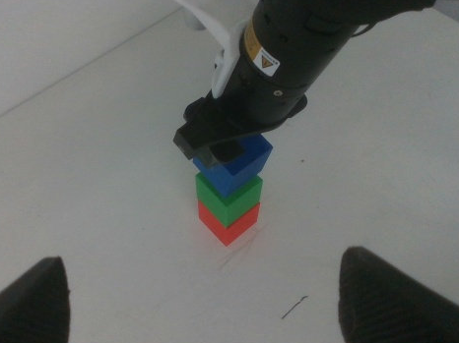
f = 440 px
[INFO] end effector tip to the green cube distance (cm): 31.8
